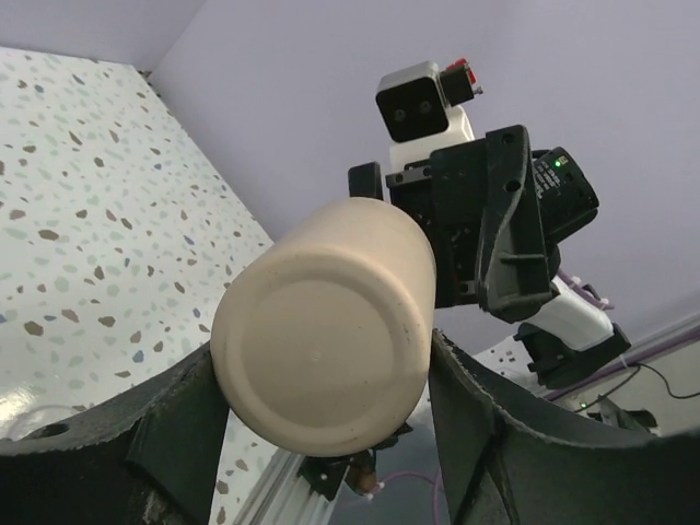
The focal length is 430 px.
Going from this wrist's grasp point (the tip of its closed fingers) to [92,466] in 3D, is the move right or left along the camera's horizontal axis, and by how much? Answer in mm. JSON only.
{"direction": "left", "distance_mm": 33}

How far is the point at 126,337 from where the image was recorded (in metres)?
0.518

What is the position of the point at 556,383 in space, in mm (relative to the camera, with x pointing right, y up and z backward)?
(268, -158, -571)

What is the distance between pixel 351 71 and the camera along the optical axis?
80.4 centimetres

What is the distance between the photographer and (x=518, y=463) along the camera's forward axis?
0.061 meters

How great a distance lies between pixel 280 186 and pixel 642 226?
69.1cm

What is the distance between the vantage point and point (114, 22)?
731 mm

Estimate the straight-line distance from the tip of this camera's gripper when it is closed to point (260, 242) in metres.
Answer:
0.739

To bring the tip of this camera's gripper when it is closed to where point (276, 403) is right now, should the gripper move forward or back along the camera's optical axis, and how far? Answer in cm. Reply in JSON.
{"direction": "back", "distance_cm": 3.0}

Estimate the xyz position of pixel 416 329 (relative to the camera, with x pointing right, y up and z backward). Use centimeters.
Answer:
(1.5, -1.6, -11.0)

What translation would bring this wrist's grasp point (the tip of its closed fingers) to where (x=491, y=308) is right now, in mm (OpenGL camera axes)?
(66, 6, -36)

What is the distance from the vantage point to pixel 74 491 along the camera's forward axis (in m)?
0.061

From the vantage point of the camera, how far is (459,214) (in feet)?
0.849

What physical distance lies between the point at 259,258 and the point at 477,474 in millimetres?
73

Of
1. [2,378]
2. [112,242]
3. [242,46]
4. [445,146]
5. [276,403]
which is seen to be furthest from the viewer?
[242,46]

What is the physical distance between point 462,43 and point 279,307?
30.15 inches

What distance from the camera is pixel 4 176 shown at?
0.510 metres

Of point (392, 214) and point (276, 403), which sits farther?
point (392, 214)

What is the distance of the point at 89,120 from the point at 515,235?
706 mm

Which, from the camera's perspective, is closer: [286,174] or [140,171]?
[140,171]

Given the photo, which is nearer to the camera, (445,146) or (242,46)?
(445,146)

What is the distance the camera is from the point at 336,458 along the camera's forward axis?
0.636 metres

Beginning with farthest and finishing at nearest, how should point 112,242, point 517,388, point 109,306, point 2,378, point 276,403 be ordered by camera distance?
point 112,242
point 109,306
point 2,378
point 276,403
point 517,388

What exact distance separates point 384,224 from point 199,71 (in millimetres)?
900

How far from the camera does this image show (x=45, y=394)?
41.8cm

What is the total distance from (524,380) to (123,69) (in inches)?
35.44

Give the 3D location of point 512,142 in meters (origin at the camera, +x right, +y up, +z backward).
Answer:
(0.087, 0.069, -0.236)
